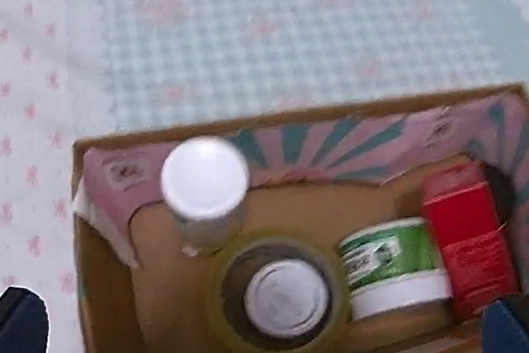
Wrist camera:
Q1. The white lid near <203, 181> less wide than 3 inches?
A1. Yes

Q2. camera to the red box distance pls
Measure in inches. Answer in a sentence.
A2. The camera is 12.4 inches from the red box.

Q3. Please give distance of the white lid near <203, 181> from the red box near <464, 223>. Measure in inches. Tell me briefly.
A3. roughly 6.6 inches

Q4. How far back from the lens is the white lid near <203, 181> (inches)? Answer in a sentence.
A4. Its depth is about 11.1 inches.

